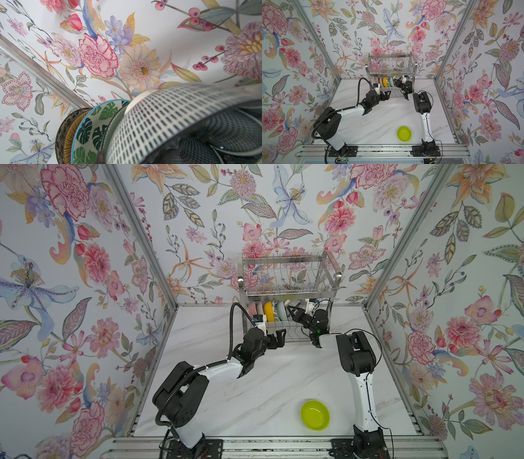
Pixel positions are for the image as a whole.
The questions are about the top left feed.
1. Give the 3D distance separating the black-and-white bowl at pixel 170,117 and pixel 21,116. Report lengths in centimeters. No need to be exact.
~75 cm
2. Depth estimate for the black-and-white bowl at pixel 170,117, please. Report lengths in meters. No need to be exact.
~0.06 m
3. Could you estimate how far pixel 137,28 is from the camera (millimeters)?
~243 mm
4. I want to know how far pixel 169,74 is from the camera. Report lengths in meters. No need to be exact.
~0.29 m
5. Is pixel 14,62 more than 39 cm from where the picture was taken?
yes
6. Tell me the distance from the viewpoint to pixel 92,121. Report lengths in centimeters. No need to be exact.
~17 cm
